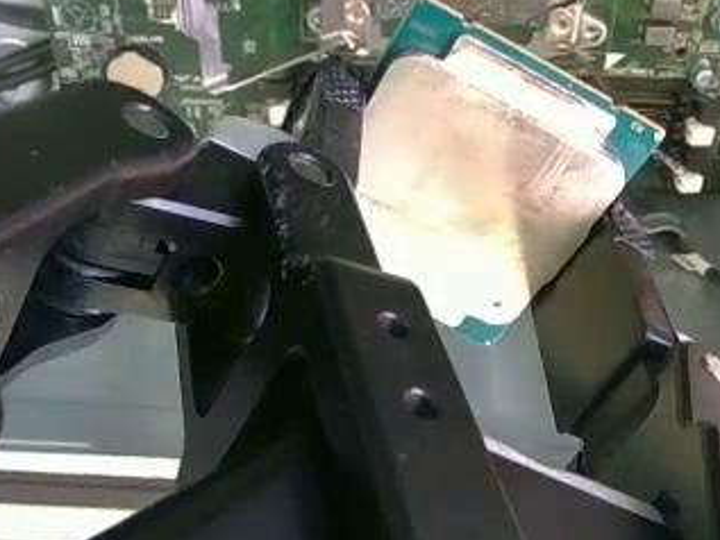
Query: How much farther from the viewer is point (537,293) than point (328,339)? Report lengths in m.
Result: ~0.071 meters
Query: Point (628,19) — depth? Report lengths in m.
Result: ~0.300 meters
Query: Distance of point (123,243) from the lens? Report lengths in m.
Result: ~0.103 meters
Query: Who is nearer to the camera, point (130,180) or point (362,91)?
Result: point (130,180)
